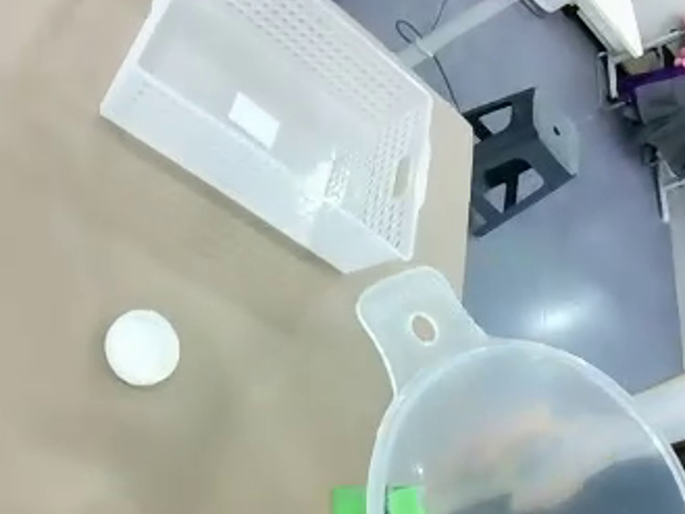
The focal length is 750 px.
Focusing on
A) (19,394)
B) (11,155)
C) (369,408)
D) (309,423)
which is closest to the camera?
(19,394)

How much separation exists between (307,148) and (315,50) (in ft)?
0.329

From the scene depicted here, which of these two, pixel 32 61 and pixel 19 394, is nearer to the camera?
pixel 19 394

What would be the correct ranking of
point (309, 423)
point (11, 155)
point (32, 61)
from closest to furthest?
point (11, 155) → point (32, 61) → point (309, 423)

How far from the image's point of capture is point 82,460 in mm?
455

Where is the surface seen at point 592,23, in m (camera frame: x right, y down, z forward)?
(1.413, -1.361, 4.046)

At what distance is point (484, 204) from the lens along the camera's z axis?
2512mm

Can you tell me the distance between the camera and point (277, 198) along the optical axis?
611 millimetres

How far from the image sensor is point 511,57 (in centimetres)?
329.1

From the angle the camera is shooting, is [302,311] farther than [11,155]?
Yes

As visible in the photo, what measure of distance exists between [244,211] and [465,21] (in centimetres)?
133.6

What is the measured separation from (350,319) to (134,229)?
21.9cm

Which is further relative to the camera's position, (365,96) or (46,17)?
(365,96)

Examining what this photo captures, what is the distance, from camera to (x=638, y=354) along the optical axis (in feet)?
10.450

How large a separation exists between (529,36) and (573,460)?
3.683 meters

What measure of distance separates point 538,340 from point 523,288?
19.6 centimetres

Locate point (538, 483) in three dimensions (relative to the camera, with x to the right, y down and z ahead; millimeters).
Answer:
(47, 54, 172)

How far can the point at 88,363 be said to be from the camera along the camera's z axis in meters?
0.485

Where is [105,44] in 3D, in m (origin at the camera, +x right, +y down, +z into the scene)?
(-0.195, -0.178, 0.590)

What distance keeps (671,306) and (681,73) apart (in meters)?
1.234

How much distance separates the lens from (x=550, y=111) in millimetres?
2252

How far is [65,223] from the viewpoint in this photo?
1.673 feet

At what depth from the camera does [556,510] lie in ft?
0.556
